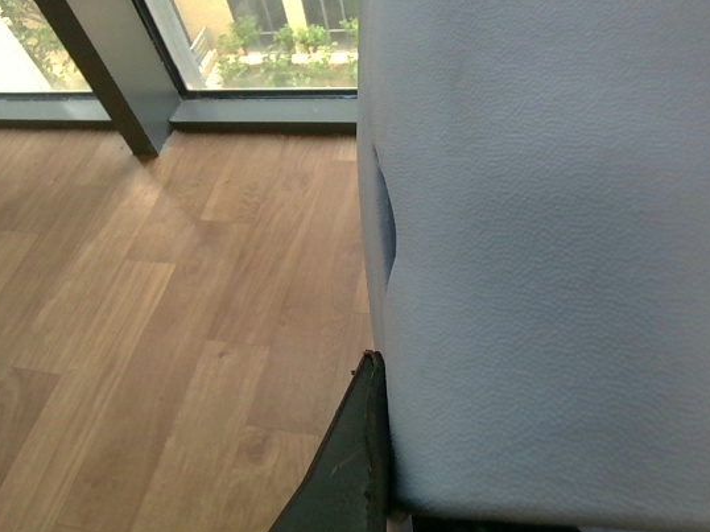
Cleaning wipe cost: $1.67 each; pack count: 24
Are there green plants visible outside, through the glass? Yes, green plants can be seen outside.
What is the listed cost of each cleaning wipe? $1.67 each
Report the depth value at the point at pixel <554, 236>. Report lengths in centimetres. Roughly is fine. Approx. 6 cm
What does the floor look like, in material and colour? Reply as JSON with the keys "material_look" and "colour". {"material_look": "wood planks", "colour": "brown"}
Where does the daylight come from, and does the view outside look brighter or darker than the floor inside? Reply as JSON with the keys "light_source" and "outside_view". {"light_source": "window", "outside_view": "brighter"}
